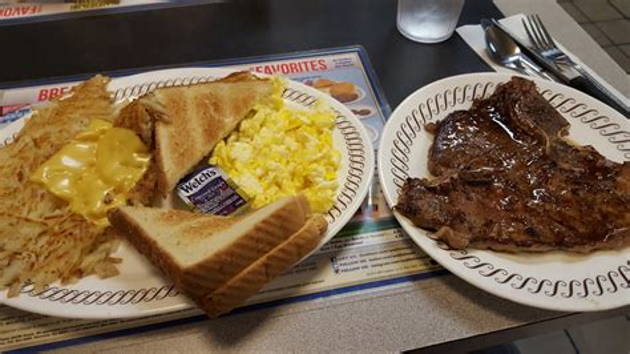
Q: open gripper how much for the knife at (509, 53), in centimetres? Just the number.
A: 2.2
Q: How wide should I open the fingers to get around the scrambled egg at (283, 153), in centimetres? Just the number.
A: 8.1
Q: what is distance of the scrambled egg at (283, 153) to the camera
[centimetres] Just the number.
A: 46.8
Q: Along its longest axis, how long is the jelly packet at (211, 192), in centimetres? Just the number.
A: 4.8
